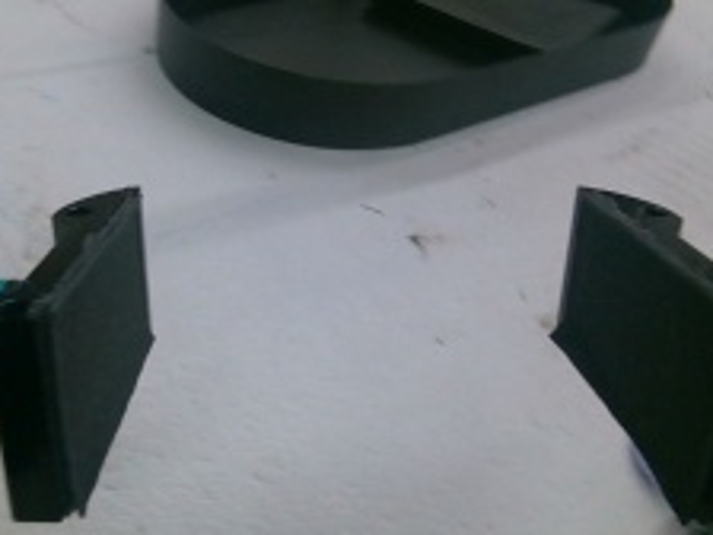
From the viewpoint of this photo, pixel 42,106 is 25.6 cm away.
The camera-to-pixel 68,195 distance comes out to 22.3 cm.
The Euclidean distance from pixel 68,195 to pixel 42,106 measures 5.7 cm.
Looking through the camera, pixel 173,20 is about 26.3 cm away.
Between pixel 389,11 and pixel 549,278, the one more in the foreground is pixel 549,278.
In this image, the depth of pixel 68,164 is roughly 23.6 cm.
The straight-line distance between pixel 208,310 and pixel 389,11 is 23.6 cm.
